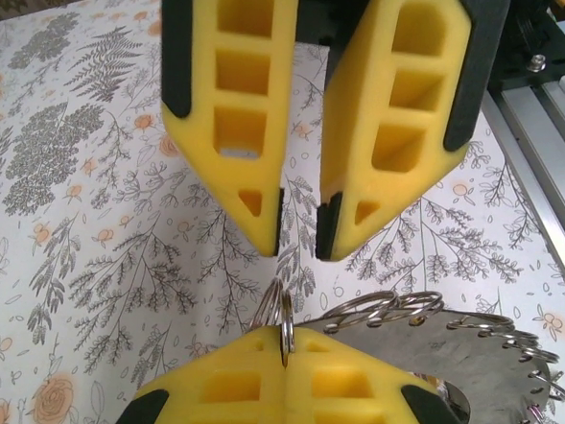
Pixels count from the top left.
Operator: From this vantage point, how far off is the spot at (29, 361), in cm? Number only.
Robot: 25.1
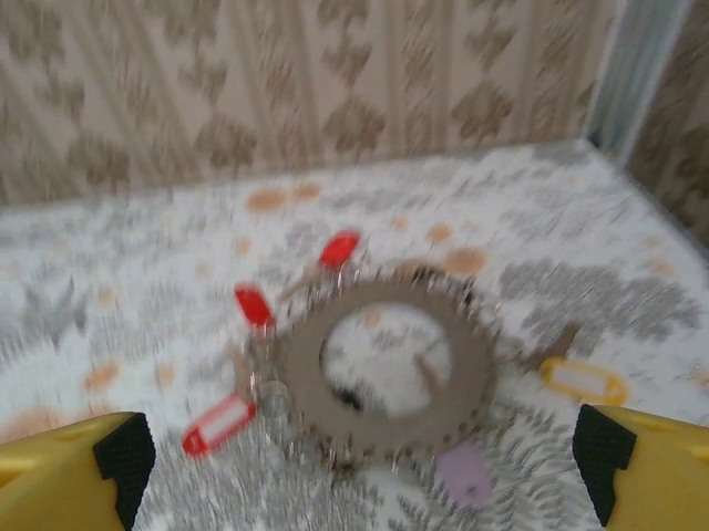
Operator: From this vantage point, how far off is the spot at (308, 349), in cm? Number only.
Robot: 29.4
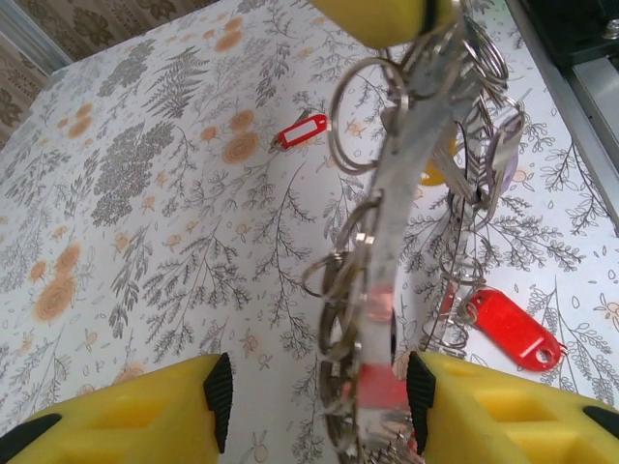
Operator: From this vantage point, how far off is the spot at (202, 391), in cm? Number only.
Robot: 7.3
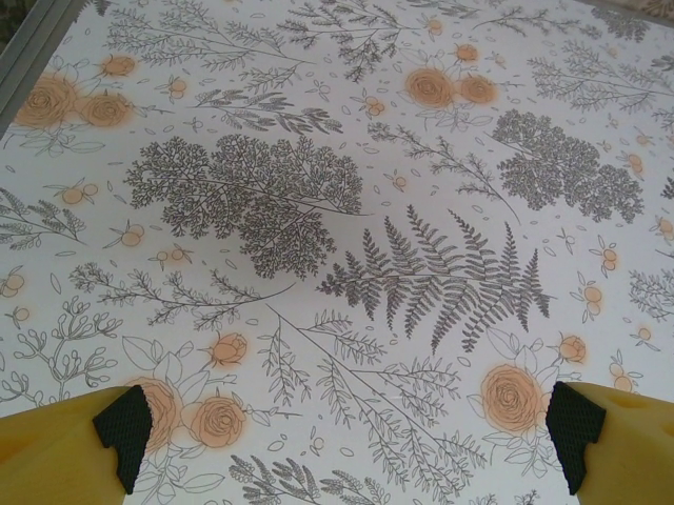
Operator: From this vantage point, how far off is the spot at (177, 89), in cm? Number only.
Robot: 29.7
